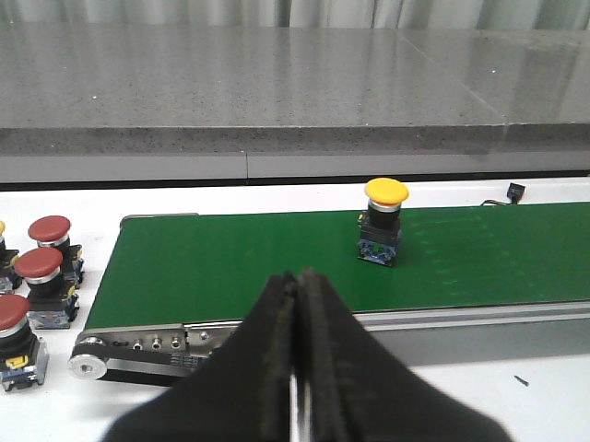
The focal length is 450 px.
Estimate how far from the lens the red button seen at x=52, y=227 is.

about 45.0 cm

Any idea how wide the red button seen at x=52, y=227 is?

about 3.8 cm

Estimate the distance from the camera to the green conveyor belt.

about 41.2 cm

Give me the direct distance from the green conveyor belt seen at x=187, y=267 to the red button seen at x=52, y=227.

about 15.1 cm

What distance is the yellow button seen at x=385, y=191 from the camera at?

about 40.3 cm

